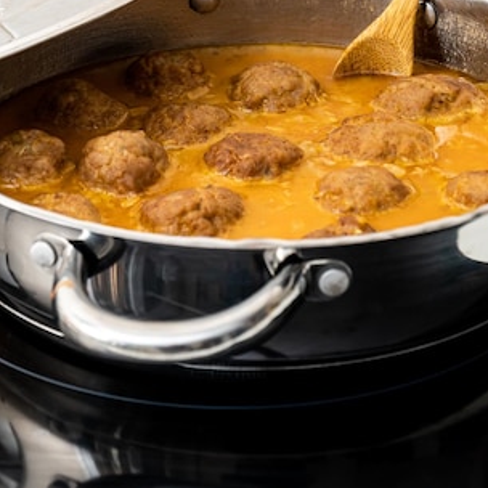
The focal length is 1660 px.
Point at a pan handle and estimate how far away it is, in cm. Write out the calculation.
Location: (191, 329)
Edge pixels: (60, 326), (345, 288)
Span in the image = √((345 - 60)² + (326 - 288)²) = 288 px
Actual span ≈ 10.0 cm
Depth = focal length · actual span / span in the image = 1660 · 10.0 / 288 = 57.6 cm
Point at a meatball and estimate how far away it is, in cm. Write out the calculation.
Location: (431, 98)
Edge pixels: (374, 98), (487, 100)
Span in the image = √((487 - 374)² + (100 - 98)²) = 113 px
Actual span ≈ 5.5 cm
Depth = focal length · actual span / span in the image = 1660 · 5.5 / 113 = 80.8 cm
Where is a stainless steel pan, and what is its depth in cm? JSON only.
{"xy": [280, 273], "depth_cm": 58.4}
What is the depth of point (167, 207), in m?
0.717
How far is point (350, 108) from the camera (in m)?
0.831
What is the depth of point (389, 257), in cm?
59.8
